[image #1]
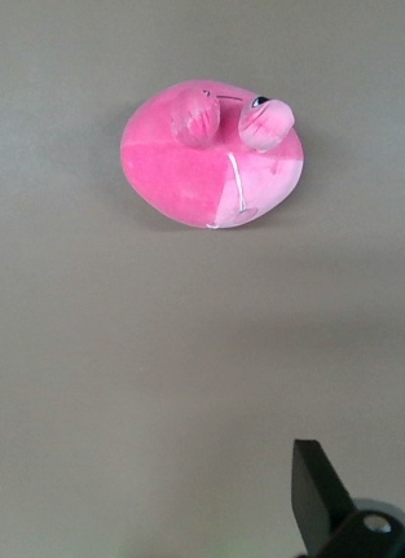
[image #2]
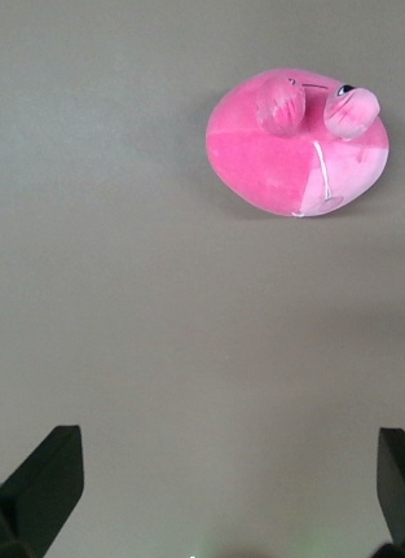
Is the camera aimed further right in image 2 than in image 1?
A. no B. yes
A.
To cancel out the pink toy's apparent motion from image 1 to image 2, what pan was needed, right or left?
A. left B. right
B.
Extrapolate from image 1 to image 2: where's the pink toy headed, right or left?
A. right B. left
A.
